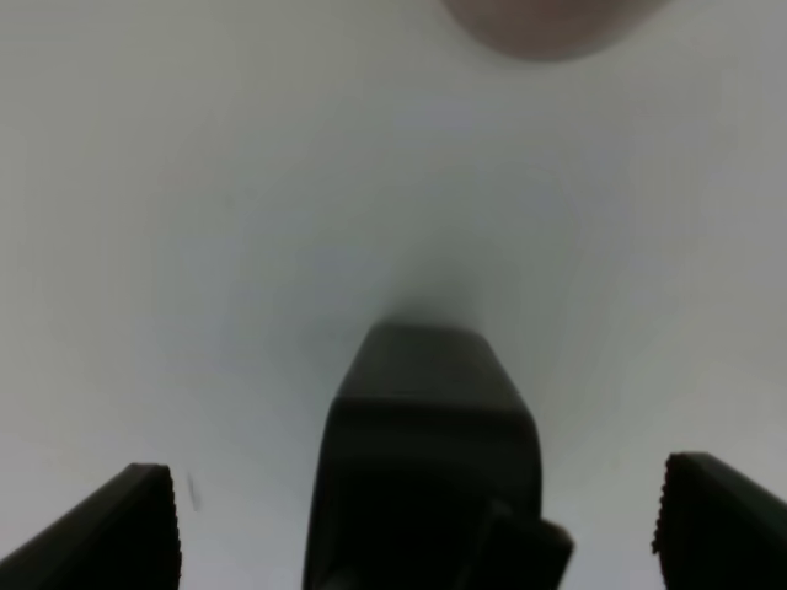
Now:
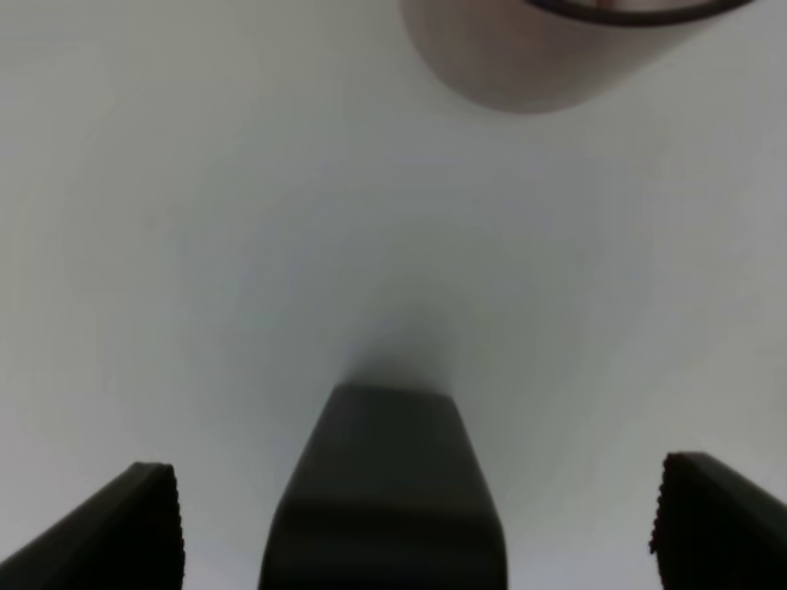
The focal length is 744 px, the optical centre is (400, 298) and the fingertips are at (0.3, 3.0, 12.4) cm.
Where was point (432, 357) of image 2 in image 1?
[463, 301]
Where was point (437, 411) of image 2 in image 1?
[469, 343]
